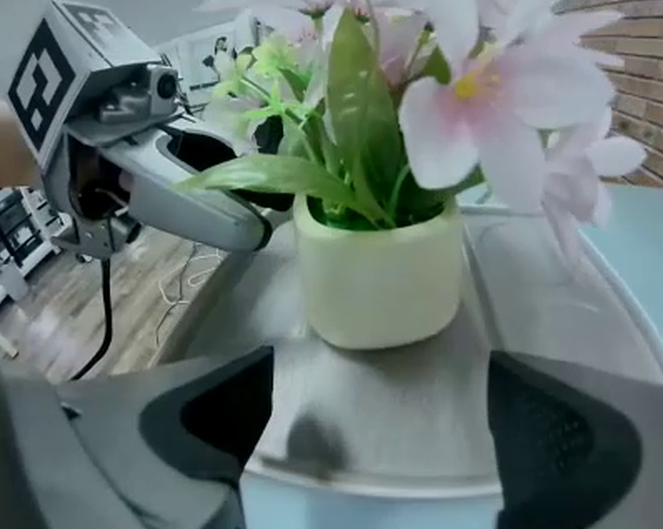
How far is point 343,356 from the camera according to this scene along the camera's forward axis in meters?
0.155

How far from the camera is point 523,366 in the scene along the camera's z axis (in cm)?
6.2

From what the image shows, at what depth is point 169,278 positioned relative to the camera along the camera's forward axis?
4.571 feet

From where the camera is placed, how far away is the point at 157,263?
4.979 ft

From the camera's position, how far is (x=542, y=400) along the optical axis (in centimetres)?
4.8

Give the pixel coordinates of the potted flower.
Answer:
(375,268)

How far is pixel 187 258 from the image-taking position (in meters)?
1.514

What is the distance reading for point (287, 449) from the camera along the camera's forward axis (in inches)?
4.76

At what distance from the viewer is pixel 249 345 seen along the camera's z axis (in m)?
0.174
